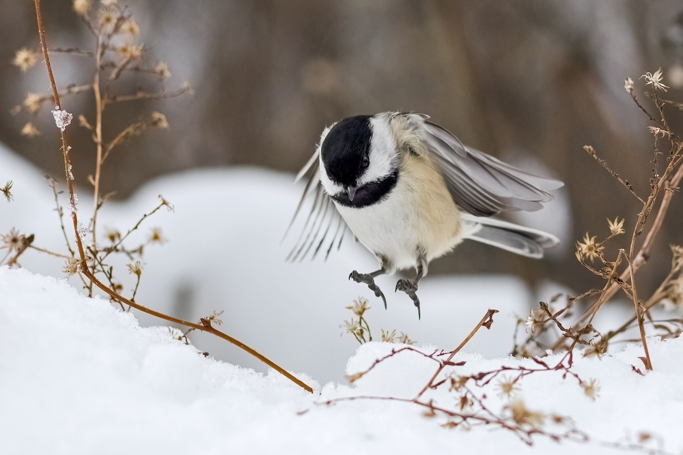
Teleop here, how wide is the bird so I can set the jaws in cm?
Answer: 9 centimeters
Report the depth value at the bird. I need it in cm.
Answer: 20 centimeters
